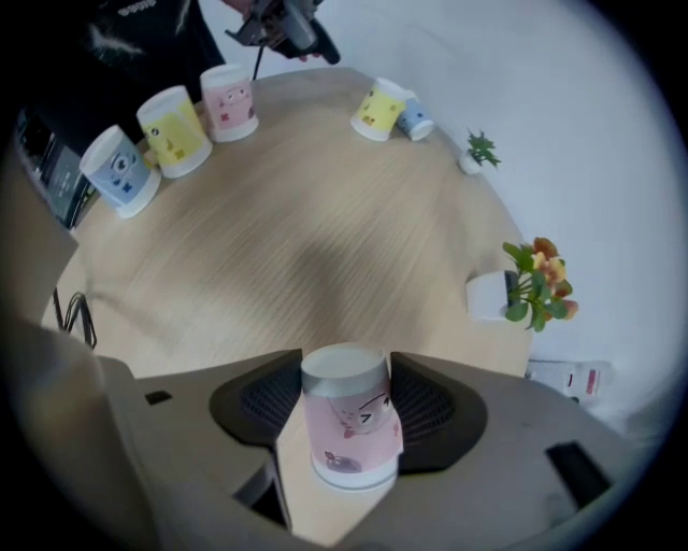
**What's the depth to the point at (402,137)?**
26.2 cm

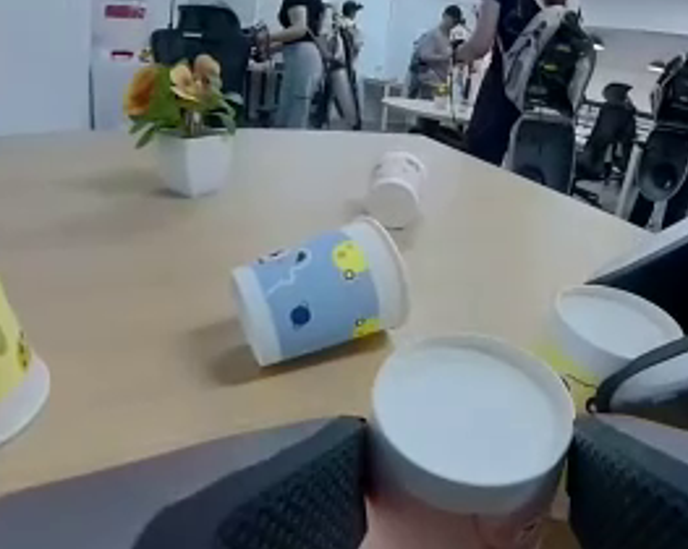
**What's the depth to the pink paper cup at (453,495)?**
9.2 cm

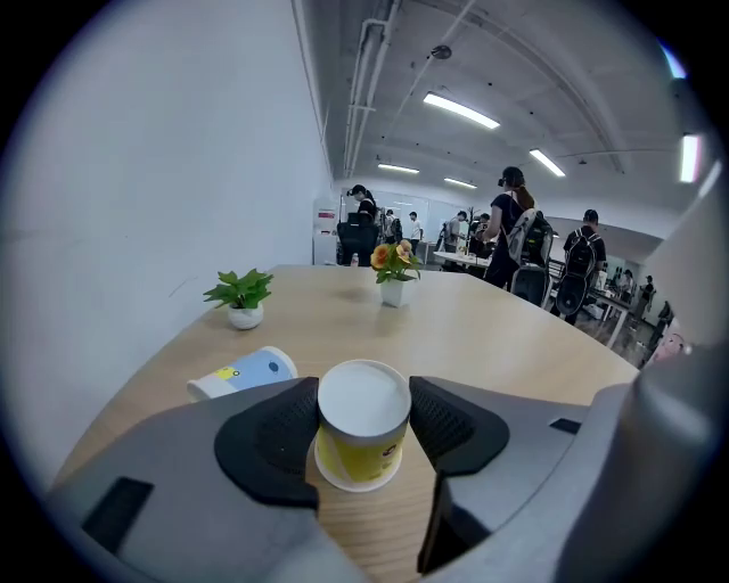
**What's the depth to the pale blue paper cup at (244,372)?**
11.2 cm

